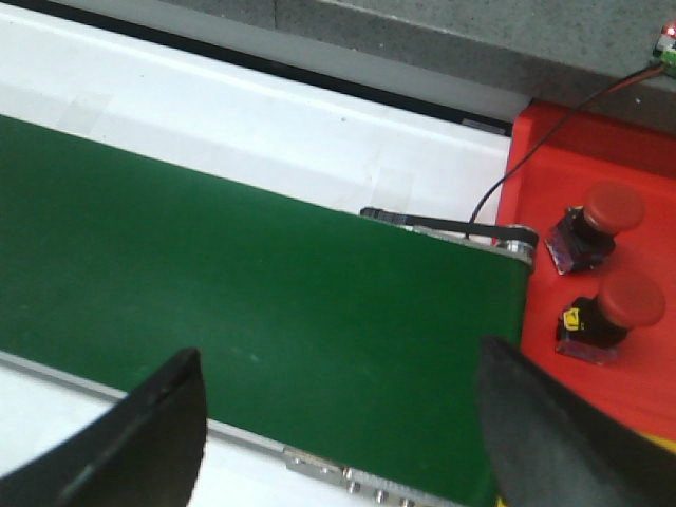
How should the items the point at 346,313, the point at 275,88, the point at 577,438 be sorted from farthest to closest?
1. the point at 275,88
2. the point at 346,313
3. the point at 577,438

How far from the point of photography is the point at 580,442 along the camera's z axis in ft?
0.241

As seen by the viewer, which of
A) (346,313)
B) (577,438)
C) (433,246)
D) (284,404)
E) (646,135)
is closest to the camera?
(577,438)

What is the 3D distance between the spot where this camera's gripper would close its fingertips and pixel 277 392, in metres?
0.176

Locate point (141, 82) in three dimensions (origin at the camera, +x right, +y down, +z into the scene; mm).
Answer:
(-176, -144, 476)

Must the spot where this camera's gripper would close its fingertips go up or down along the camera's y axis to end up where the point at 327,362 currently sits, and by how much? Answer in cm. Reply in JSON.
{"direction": "down", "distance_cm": 3.6}

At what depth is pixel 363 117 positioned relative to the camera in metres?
0.467

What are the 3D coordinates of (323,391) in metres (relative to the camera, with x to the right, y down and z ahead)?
(-0.006, 0.081, 0.283)

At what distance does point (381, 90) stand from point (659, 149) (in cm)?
23.6

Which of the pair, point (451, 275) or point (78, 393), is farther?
point (78, 393)

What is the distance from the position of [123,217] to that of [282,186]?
0.137m

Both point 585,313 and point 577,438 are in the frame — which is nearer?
point 577,438

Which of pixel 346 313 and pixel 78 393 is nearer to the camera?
pixel 346 313

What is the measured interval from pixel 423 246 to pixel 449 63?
0.167m

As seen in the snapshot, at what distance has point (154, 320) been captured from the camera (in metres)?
0.298

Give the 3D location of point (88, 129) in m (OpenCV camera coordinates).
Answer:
(-0.210, -0.095, 0.447)

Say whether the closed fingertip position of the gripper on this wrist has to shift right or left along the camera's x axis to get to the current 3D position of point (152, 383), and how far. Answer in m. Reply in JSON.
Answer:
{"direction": "left", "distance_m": 0.036}

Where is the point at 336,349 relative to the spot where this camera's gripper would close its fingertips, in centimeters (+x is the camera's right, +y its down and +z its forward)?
(-0.2, 2.9, 17.8)

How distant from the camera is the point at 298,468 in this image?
32.3 centimetres

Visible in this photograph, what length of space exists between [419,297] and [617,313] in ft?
0.370

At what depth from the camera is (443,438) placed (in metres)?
0.274

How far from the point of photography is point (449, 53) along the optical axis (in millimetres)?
401

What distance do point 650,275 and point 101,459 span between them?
429 millimetres

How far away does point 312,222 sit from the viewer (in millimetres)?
333

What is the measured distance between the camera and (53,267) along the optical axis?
31.2 cm

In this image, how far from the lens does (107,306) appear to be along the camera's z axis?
30.1cm

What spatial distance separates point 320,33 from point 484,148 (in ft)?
0.558
